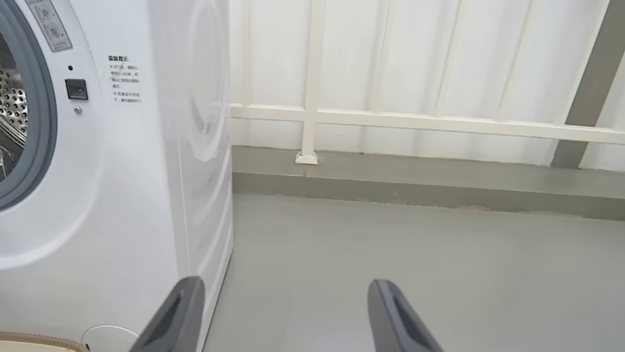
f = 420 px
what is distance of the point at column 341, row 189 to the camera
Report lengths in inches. 50.5 inches
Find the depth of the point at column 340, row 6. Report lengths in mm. 1200 millimeters
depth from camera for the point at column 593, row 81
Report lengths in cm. 125.9 centimeters
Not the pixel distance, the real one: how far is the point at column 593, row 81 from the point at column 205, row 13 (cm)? 114.4 centimeters
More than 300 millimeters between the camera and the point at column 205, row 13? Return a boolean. True
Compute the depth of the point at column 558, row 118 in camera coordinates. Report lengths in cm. 130.7 centimeters
